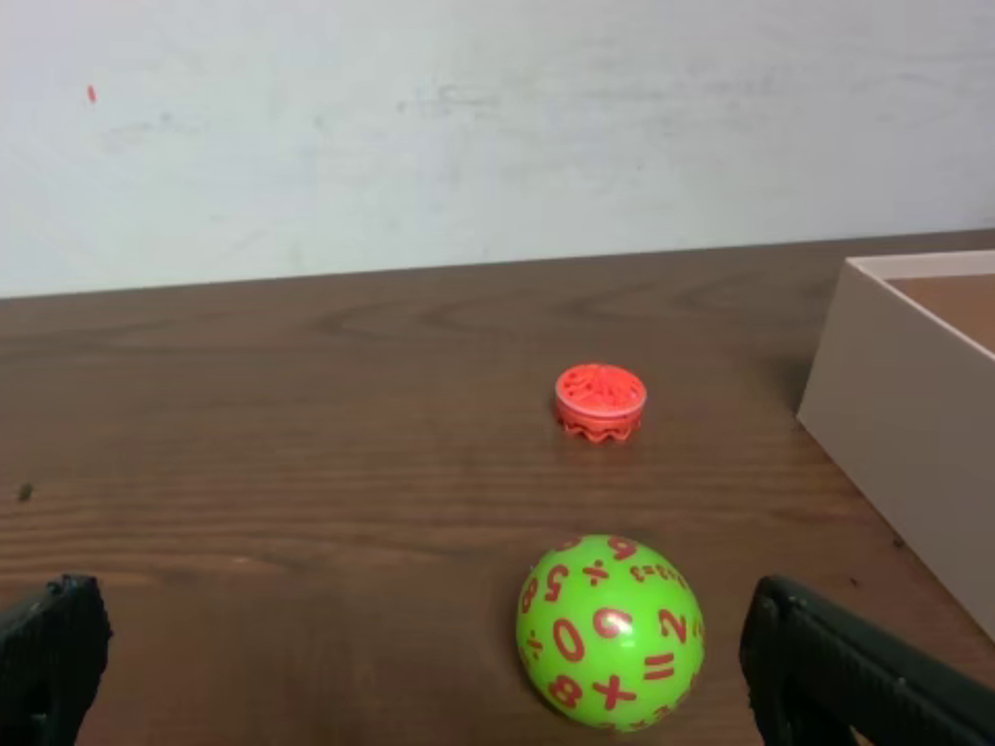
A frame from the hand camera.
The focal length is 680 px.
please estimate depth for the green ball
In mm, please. 216
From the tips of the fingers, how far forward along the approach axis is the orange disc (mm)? 277
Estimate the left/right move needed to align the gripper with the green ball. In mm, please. 63 right
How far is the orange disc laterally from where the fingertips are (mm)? 108 right
